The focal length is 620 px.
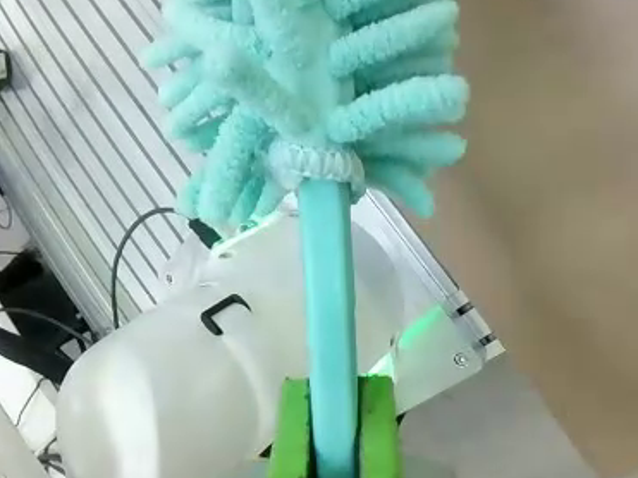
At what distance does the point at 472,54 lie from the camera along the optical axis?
0.264 m

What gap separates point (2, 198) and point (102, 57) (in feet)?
0.946

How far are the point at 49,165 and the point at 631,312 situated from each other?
2.079ft

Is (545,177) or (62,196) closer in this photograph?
(545,177)

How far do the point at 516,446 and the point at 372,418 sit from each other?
1.234 metres

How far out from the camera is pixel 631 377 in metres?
0.267

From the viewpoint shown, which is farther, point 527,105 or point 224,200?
point 527,105

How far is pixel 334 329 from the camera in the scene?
4.77 inches

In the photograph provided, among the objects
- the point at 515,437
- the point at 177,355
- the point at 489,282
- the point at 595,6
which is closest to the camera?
the point at 595,6

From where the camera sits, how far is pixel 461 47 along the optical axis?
0.265m

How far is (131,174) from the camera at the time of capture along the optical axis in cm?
61.0

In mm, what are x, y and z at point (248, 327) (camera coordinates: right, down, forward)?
(-41, 52, 362)

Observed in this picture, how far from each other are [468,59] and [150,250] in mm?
445

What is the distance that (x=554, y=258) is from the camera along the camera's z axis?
272 mm

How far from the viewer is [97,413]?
0.283 m

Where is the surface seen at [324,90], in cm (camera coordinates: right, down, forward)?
(0.1, -2.7, 11.2)

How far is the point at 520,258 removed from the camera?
28.2 cm
